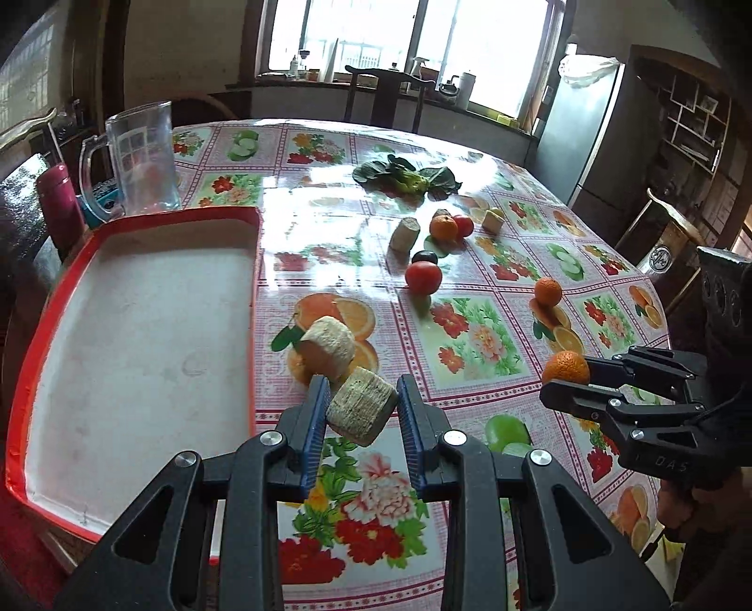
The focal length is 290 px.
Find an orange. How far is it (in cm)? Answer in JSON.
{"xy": [567, 365], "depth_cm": 13.8}
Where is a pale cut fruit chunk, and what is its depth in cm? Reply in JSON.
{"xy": [361, 406], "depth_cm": 10.6}
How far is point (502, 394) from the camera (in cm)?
20.4
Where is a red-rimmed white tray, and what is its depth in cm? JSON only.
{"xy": [137, 370], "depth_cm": 16.2}
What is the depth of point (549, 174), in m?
1.328
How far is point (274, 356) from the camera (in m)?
0.198
